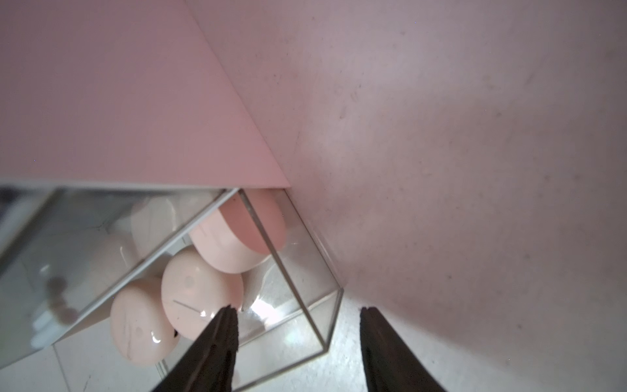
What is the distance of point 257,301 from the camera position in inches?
5.14

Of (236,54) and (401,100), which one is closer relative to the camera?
(401,100)

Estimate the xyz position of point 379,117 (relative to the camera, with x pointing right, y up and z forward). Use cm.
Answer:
(3.6, 3.5, 10.6)

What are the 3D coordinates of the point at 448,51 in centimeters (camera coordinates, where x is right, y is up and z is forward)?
(6.3, 5.9, 9.6)

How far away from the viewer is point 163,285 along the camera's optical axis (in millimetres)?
121

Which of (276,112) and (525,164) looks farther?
(276,112)

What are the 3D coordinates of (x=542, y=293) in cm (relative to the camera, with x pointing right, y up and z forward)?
(9.6, -3.7, 8.8)

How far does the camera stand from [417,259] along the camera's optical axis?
0.103 metres

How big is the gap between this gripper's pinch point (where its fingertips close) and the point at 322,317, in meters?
0.027

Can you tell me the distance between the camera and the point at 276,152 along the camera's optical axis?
123 millimetres

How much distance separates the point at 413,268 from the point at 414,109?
6.9cm

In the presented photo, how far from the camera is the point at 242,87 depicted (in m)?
0.129

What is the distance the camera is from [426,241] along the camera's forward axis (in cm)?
10.1

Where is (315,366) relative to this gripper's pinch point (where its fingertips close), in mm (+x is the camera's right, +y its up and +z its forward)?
(5, -37, 25)

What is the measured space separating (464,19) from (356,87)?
50 mm

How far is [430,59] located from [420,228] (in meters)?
0.072

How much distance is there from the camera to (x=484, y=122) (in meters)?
0.093

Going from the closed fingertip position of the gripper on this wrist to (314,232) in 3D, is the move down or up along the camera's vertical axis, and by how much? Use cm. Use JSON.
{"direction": "up", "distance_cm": 3.3}

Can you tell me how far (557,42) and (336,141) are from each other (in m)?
0.091

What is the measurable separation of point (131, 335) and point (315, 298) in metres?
0.110

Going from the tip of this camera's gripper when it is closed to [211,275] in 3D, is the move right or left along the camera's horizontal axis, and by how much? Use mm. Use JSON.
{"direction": "left", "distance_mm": 49}

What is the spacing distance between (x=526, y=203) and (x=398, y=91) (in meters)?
0.068

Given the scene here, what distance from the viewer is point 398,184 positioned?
104 millimetres

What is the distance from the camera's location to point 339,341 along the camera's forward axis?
116 millimetres
